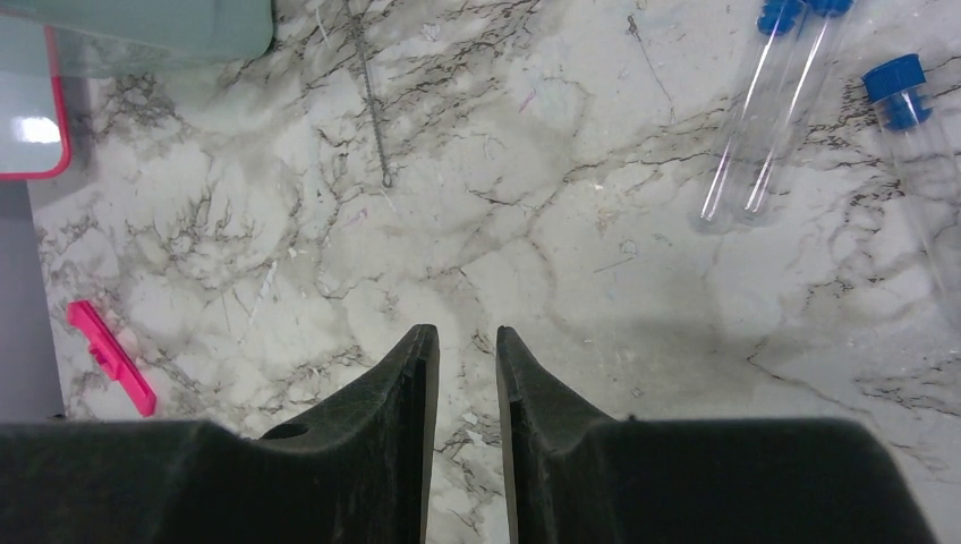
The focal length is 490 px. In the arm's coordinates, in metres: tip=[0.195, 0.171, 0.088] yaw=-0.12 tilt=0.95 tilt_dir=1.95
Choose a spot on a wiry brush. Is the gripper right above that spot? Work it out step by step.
Wiry brush: pixel (373, 102)
Spot straight below the gripper: (571, 306)
Offset right in the image ~ -0.110 m
Offset up in the image ~ 0.102 m
Image right, in the arm's axes = (cos(yaw), sin(yaw)) = (cos(-0.12), sin(-0.12)) = (0.993, -0.120)
Image up, in the arm's axes = (-sin(yaw), cos(yaw)) = (0.120, 0.993)
Move = offset right * image right + offset up * image up = -0.110 * (0.993, -0.120) + 0.102 * (0.120, 0.993) = (-0.097, 0.114) m
New position = tip + move = (0.195, 0.171) + (-0.097, 0.114) = (0.098, 0.285) m
Length of the move = sqrt((-0.097)**2 + 0.114**2) = 0.150 m
Lined up (within 0.02 m)? 0.150 >= 0.02, so no
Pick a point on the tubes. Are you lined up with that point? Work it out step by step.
Tubes: pixel (748, 113)
Spot straight below the gripper: (571, 306)
Offset right in the image ~ 0.067 m
Offset up in the image ~ 0.071 m
Image right, in the arm's axes = (cos(yaw), sin(yaw)) = (cos(-0.12), sin(-0.12)) = (0.993, -0.120)
Image up, in the arm's axes = (-sin(yaw), cos(yaw)) = (0.120, 0.993)
Move = offset right * image right + offset up * image up = 0.067 * (0.993, -0.120) + 0.071 * (0.120, 0.993) = (0.075, 0.062) m
New position = tip + move = (0.195, 0.171) + (0.075, 0.062) = (0.270, 0.233) m
Length of the move = sqrt(0.075**2 + 0.062**2) = 0.097 m
Lined up (within 0.02 m)? 0.097 >= 0.02, so no
